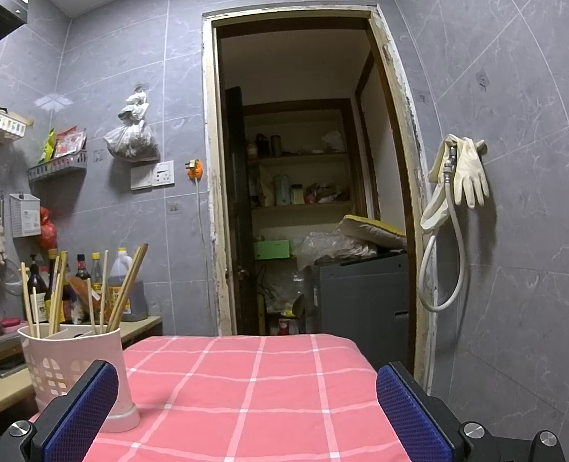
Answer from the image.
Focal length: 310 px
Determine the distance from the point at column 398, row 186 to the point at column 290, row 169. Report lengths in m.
About 0.972 metres.
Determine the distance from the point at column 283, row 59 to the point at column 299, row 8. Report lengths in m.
About 0.868 metres.
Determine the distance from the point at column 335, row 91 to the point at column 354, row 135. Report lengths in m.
About 0.395 metres.
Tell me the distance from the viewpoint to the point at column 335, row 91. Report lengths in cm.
About 229.2 centimetres.
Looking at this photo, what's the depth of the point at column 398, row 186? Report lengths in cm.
About 165.6 centimetres.
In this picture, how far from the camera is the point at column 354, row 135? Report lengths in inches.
About 90.0 inches.
